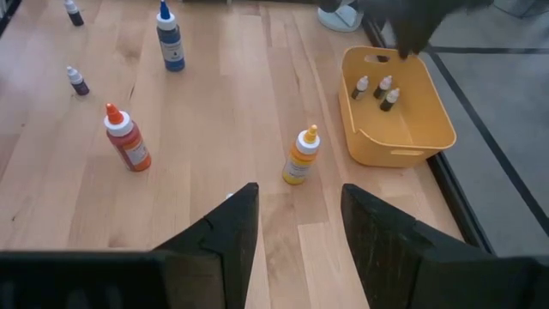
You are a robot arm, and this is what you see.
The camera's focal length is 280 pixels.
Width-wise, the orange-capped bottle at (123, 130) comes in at 33 mm.
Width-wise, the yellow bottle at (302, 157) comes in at 30 mm.
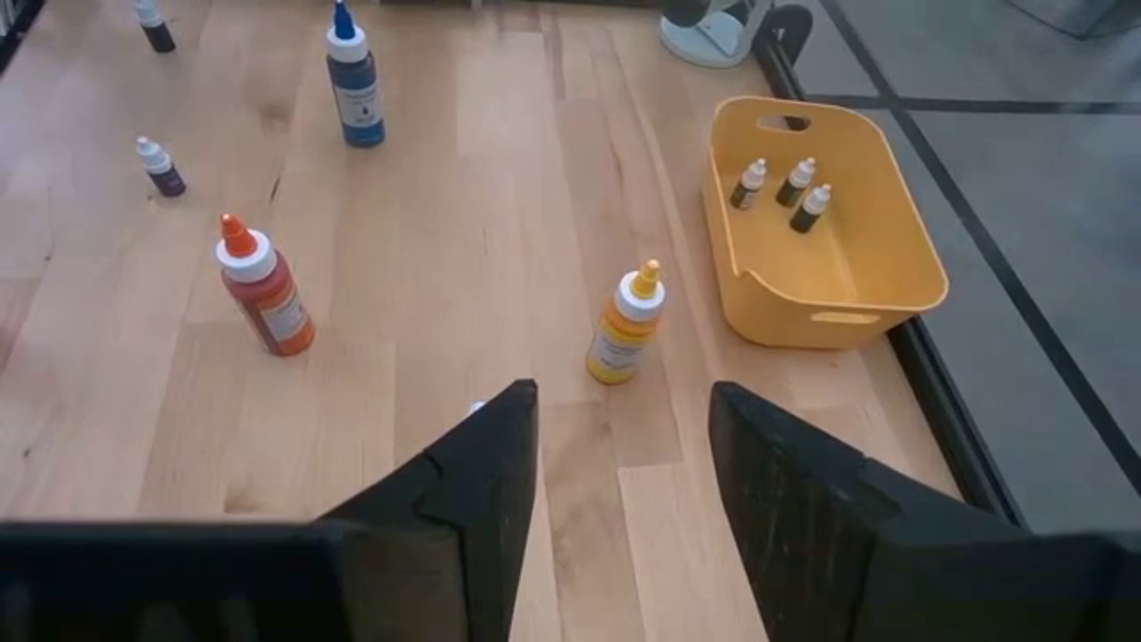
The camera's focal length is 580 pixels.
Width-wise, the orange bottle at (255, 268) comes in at 33 mm.
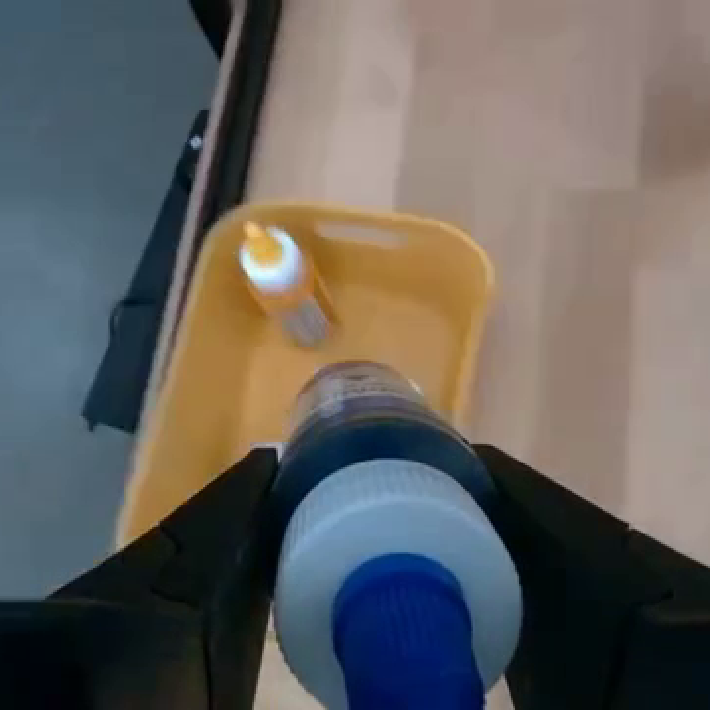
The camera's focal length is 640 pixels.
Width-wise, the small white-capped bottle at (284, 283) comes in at 31 mm.
